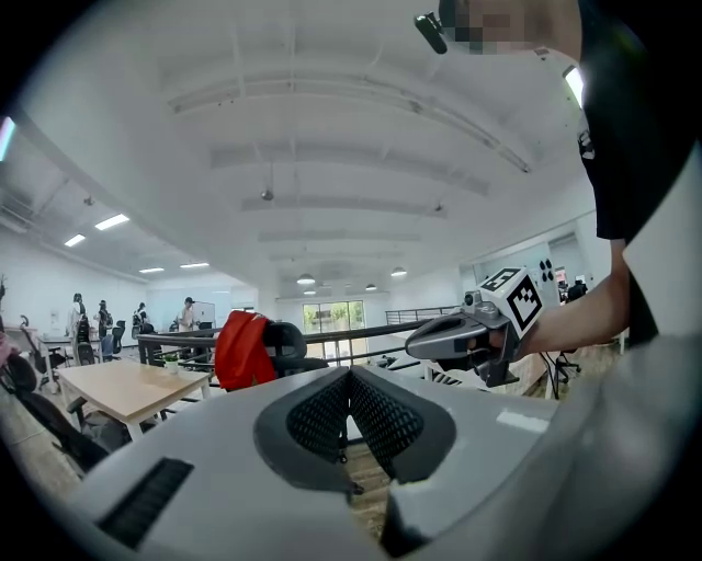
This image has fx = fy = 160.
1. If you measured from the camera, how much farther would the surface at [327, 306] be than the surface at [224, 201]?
around 4.05 meters
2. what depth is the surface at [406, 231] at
around 5.09 meters
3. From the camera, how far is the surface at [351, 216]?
around 4.13 meters
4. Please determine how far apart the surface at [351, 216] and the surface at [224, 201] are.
around 2.99 meters
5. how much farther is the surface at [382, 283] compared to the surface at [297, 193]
around 4.27 meters
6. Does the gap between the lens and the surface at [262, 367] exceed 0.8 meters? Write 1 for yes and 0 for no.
0
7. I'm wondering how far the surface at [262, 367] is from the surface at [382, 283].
around 7.08 meters
